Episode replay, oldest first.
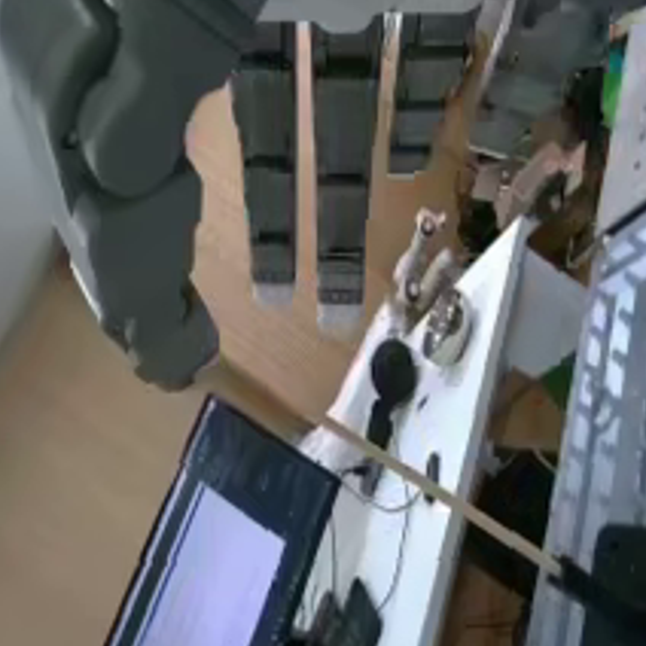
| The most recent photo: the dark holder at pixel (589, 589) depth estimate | 0.20m. |
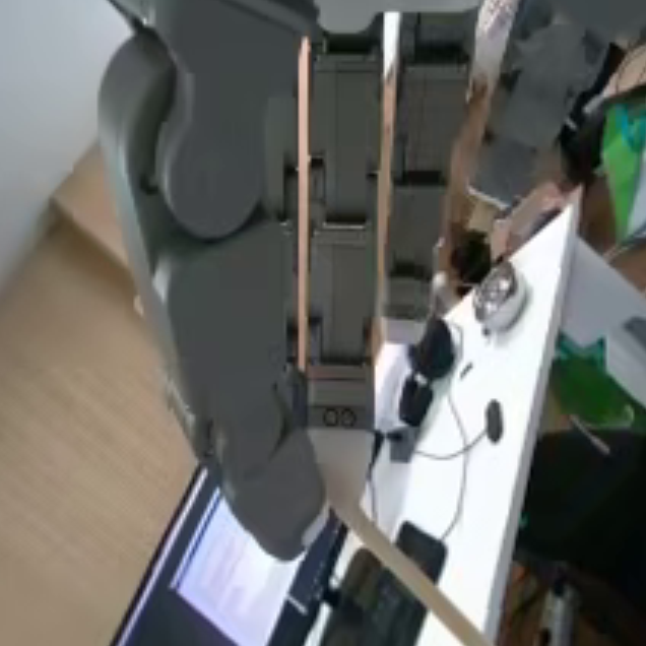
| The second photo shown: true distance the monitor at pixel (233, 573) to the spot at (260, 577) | 0.05m. |
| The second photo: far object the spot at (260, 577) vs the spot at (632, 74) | The spot at (632, 74). |
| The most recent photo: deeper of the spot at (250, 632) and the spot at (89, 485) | The spot at (89, 485). |
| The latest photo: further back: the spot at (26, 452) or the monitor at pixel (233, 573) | The spot at (26, 452). |
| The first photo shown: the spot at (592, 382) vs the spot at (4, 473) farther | The spot at (4, 473). |
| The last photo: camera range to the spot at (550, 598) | 1.31m. |
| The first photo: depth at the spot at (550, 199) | 1.89m. |
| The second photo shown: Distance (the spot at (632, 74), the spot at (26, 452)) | 3.16m. |
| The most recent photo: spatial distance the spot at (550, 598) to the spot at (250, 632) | 1.01m. |
